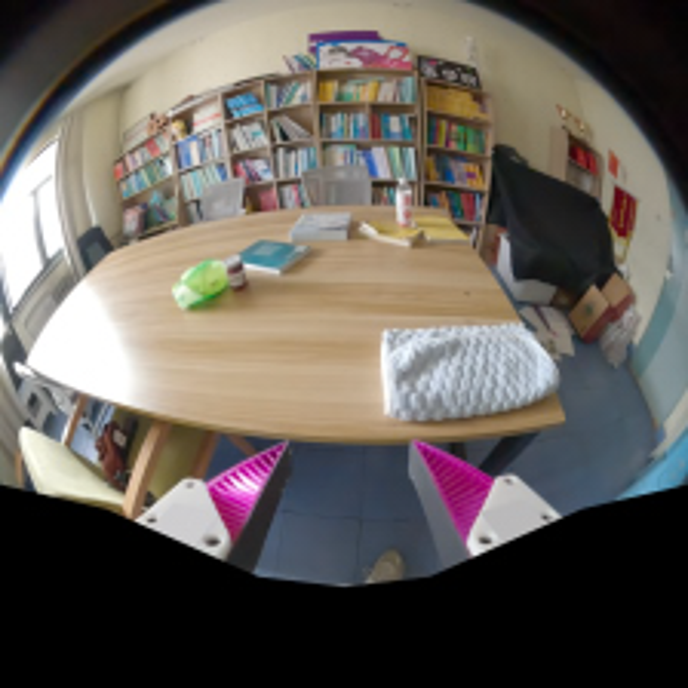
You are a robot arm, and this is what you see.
Question: which of the blue book at pixel (274, 259) and the white towel at pixel (468, 370) does the camera see from farther away
Answer: The blue book

Question: am i right that the long oval wooden table at pixel (277, 339) is further from camera than pixel (247, 133)
Yes or no?
Answer: No

Question: From the camera, how far is pixel (121, 360)?
Answer: 541 millimetres

Question: Range to pixel (425, 213)?
Answer: 1116 millimetres

Question: Report the depth value at pixel (296, 385).
Answer: 473 millimetres

